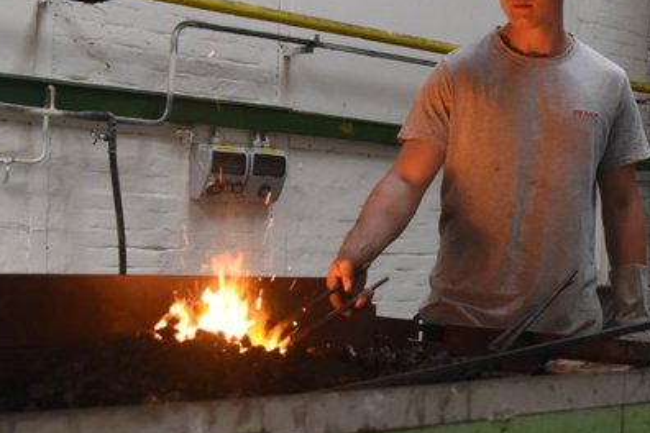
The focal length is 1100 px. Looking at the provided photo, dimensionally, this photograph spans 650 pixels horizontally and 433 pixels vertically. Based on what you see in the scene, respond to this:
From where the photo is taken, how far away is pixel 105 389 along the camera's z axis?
1.73 m

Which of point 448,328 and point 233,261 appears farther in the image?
point 233,261

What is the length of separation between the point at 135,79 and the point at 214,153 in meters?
0.47

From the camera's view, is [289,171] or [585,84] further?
[289,171]

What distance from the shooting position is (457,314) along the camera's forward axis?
2592 millimetres

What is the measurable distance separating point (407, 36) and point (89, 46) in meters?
1.70

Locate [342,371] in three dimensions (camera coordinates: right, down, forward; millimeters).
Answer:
(32, 272, 1943)

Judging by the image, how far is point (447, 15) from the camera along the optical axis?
618cm

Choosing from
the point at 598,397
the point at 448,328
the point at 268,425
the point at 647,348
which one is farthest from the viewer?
the point at 448,328

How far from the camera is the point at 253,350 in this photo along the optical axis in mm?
2129

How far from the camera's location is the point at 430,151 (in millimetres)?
2707

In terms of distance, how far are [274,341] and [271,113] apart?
318 centimetres

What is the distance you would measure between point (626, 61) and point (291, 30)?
101 inches

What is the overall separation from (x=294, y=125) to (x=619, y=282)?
3.10m

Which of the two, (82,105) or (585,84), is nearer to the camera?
(585,84)

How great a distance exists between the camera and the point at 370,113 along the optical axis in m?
5.88

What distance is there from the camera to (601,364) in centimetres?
199

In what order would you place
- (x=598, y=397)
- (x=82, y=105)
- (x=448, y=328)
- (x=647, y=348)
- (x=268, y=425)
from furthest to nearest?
(x=82, y=105) → (x=448, y=328) → (x=647, y=348) → (x=598, y=397) → (x=268, y=425)

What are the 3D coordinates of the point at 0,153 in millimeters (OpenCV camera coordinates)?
(-1306, -255, 4820)

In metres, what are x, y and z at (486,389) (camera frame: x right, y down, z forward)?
(0.20, 0.21, 1.34)

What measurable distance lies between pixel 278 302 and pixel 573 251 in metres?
0.70

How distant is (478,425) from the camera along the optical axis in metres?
1.33

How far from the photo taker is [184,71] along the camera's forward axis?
529 cm
